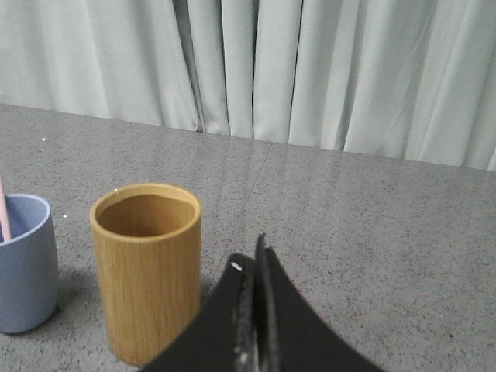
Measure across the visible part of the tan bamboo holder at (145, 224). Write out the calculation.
Real size ≈ 7.5 cm
Opposite edges: (98, 274), (200, 274)
Size in pixels = 200 − 98 = 102 px
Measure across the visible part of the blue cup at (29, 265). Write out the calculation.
Real size ≈ 11.7 cm
Opposite edges: (29, 194), (29, 329)
Size in pixels = 329 − 194 = 135 px
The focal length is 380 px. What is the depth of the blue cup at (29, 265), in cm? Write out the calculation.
Distance = focal length × real size / size in pixels = 380 × 11.7 / 135 = 32.9 cm
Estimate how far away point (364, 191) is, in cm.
60.5
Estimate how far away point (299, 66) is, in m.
0.686
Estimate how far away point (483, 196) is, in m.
0.614
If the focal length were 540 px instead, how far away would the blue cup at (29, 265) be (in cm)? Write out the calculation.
Distance = focal length × real size / size in pixels = 540 × 11.7 / 135 = 46.8 cm
